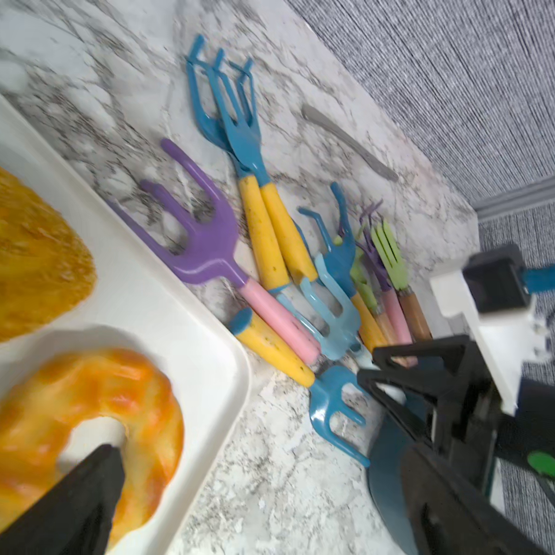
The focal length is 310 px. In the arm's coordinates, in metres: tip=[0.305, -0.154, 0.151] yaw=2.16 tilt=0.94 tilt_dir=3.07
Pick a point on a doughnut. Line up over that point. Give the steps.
Doughnut: at (84, 386)
Where the gripper would land: (129, 409)
Offset right in the picture ~ -0.026 m
Offset up in the picture ~ 0.014 m
Picture right, in the arm's axes = (cos(yaw), sin(yaw)) = (cos(2.16), sin(2.16)) = (-0.556, 0.831)
Picture up, in the arm's axes = (-sin(yaw), cos(yaw)) = (-0.831, -0.556)
Move = offset right * picture right + offset up * picture up = -0.026 * (-0.556, 0.831) + 0.014 * (-0.831, -0.556) = (0.003, -0.029) m
Goal = tip + move = (0.305, -0.154) + (0.003, -0.029) = (0.308, -0.183) m
Distance to move = sqrt(0.003**2 + (-0.029)**2) = 0.029 m
Lined up to begin with (within 0.02 m)? 0.029 >= 0.02, so no
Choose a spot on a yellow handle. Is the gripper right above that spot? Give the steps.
Yellow handle: at (297, 257)
Where the gripper would land: (129, 409)
Offset right in the picture ~ 0.153 m
Offset up in the picture ~ 0.117 m
Picture right, in the arm's axes = (cos(yaw), sin(yaw)) = (cos(2.16), sin(2.16)) = (-0.556, 0.831)
Picture up, in the arm's axes = (-sin(yaw), cos(yaw)) = (-0.831, -0.556)
Move = offset right * picture right + offset up * picture up = 0.153 * (-0.556, 0.831) + 0.117 * (-0.831, -0.556) = (-0.182, 0.062) m
Goal = tip + move = (0.305, -0.154) + (-0.182, 0.062) = (0.123, -0.092) m
Distance to move = sqrt((-0.182)**2 + 0.062**2) = 0.192 m
Lined up (within 0.02 m)? 0.192 >= 0.02, so no
